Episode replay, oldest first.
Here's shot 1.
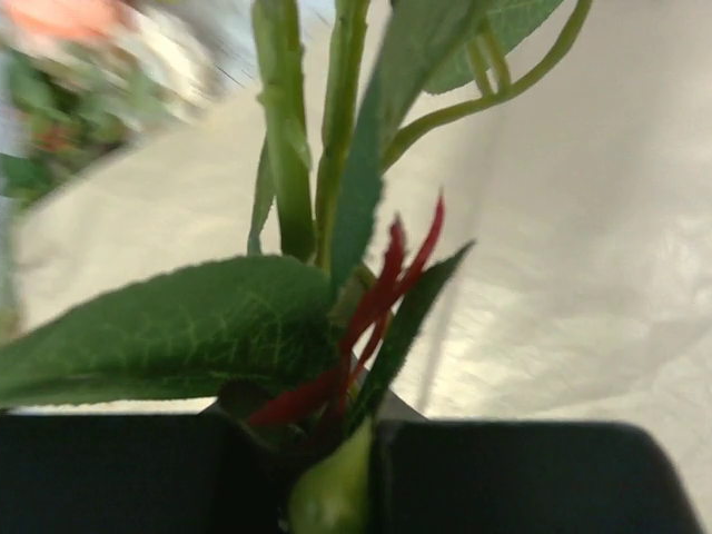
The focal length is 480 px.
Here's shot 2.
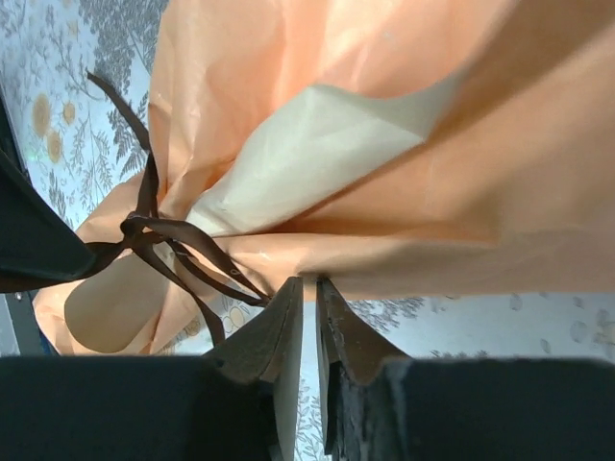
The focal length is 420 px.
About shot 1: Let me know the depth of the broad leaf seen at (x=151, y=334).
Around 2.9 inches
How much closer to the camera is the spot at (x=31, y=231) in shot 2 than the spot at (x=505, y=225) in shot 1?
4.7 inches
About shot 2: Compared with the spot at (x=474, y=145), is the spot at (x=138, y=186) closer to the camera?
No
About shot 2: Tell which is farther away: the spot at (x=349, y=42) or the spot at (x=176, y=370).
The spot at (x=349, y=42)
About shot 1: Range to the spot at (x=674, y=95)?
Around 9.4 inches
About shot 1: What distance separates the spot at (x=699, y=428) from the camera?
Around 9.5 inches
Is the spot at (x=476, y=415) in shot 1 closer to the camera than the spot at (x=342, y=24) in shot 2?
No
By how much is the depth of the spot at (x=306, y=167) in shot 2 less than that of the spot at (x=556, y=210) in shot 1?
5.4 inches
